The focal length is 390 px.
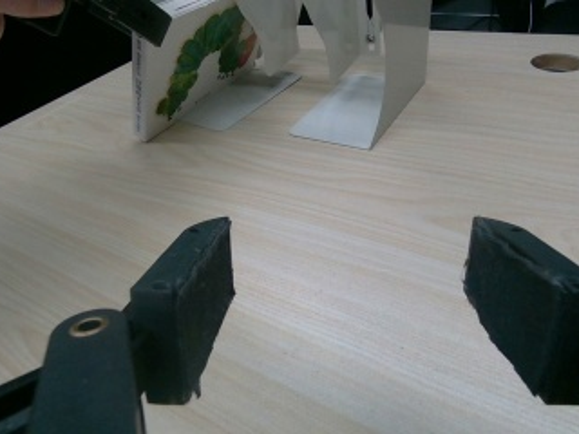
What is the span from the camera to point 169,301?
0.224ft

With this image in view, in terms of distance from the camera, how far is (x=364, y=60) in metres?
0.456

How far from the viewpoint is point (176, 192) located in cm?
31.9

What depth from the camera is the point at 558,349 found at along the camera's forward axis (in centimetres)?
6.7

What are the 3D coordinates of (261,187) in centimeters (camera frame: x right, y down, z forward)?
(-2.1, -2.3, 30.5)

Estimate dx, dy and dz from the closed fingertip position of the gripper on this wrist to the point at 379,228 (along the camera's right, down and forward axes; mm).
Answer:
(41, 1, 139)

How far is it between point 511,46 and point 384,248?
1.127 ft

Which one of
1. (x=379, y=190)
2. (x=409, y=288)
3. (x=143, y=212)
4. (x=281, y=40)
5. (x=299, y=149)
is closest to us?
(x=409, y=288)

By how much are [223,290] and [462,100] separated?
0.336 meters

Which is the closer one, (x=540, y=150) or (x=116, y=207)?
(x=540, y=150)

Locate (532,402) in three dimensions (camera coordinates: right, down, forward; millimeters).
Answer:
(103, 78, 158)

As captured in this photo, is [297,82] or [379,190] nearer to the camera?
[379,190]

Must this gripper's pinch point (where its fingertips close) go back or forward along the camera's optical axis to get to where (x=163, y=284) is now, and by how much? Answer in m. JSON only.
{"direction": "back", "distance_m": 0.041}

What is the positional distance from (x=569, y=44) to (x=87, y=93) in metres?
0.574

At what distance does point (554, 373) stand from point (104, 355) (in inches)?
3.03

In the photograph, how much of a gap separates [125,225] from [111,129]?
17.4cm

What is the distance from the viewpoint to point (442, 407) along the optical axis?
0.164m

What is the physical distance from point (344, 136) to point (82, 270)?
22.4 cm

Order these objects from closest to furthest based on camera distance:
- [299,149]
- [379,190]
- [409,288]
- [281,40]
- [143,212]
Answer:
[409,288] → [379,190] → [143,212] → [299,149] → [281,40]

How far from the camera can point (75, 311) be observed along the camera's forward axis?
9.56 inches

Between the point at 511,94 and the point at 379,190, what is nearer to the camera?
the point at 379,190

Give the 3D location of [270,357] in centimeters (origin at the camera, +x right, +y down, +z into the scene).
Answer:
(-0.9, 7.0, 19.7)

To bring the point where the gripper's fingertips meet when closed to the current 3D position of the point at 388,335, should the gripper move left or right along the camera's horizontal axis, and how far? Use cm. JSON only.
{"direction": "right", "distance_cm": 3.3}

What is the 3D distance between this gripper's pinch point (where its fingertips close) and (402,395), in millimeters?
100

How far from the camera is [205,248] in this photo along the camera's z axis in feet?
0.279

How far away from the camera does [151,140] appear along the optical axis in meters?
0.393

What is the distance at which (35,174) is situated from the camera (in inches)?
14.90
